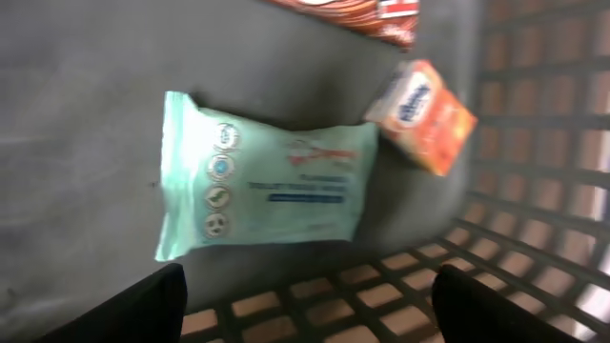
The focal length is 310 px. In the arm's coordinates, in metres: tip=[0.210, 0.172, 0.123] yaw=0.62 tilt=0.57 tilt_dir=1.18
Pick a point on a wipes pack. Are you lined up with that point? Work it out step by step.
Wipes pack: pixel (263, 184)
Spot straight below the gripper: (229, 209)
Gap right in the image ≈ 0.020 m
Gap up in the image ≈ 0.013 m
Image right, in the arm's axes = (cos(yaw), sin(yaw)) = (cos(0.62), sin(0.62)) = (0.814, 0.581)
Image up, in the arm's axes = (-sin(yaw), cos(yaw)) = (-0.581, 0.814)
Move = gap right * image right + gap up * image up = 0.020 * (0.814, 0.581) + 0.013 * (-0.581, 0.814) = (0.009, 0.022) m
Goal = tip + move = (0.210, 0.172) + (0.009, 0.022) = (0.219, 0.194) m
Distance to move = sqrt(0.009^2 + 0.022^2) = 0.024 m
Lined up (within 0.02 m)? 0.024 >= 0.02, so no
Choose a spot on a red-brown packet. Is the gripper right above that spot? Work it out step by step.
Red-brown packet: pixel (382, 18)
Spot straight below the gripper: (229, 209)
Gap right in the image ≈ 0.097 m
Gap up in the image ≈ 0.112 m
Image right, in the arm's axes = (cos(yaw), sin(yaw)) = (cos(0.62), sin(0.62)) = (0.814, 0.581)
Image up, in the arm's axes = (-sin(yaw), cos(yaw)) = (-0.581, 0.814)
Move = gap right * image right + gap up * image up = 0.097 * (0.814, 0.581) + 0.112 * (-0.581, 0.814) = (0.014, 0.148) m
Goal = tip + move = (0.210, 0.172) + (0.014, 0.148) = (0.224, 0.320) m
Distance to move = sqrt(0.014^2 + 0.148^2) = 0.149 m
Lined up (within 0.02 m)? 0.149 >= 0.02, so no
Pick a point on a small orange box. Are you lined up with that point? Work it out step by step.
Small orange box: pixel (422, 118)
Spot straight below the gripper: (229, 209)
Gap right in the image ≈ 0.125 m
Gap up in the image ≈ 0.051 m
Image right, in the arm's axes = (cos(yaw), sin(yaw)) = (cos(0.62), sin(0.62)) = (0.814, 0.581)
Image up, in the arm's axes = (-sin(yaw), cos(yaw)) = (-0.581, 0.814)
Move = gap right * image right + gap up * image up = 0.125 * (0.814, 0.581) + 0.051 * (-0.581, 0.814) = (0.072, 0.114) m
Goal = tip + move = (0.210, 0.172) + (0.072, 0.114) = (0.282, 0.286) m
Distance to move = sqrt(0.072^2 + 0.114^2) = 0.135 m
Lined up (within 0.02 m)? 0.135 >= 0.02, so no
